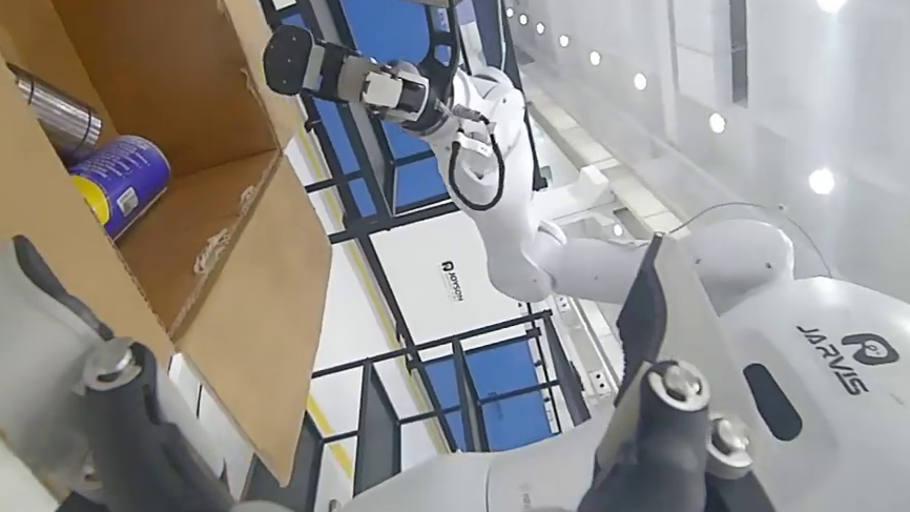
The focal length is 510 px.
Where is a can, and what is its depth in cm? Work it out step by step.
Pixel: (124, 177)
Edge pixels: (103, 146), (146, 211)
Span in the image = √((146 − 103)² + (211 − 146)²) = 78 px
True span ≈ 6.3 cm
Depth = focal length × true span ÷ span in the image = 510 × 6.3 ÷ 78 = 41.2 cm
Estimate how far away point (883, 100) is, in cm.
403.5
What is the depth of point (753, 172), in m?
5.36
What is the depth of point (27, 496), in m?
0.31
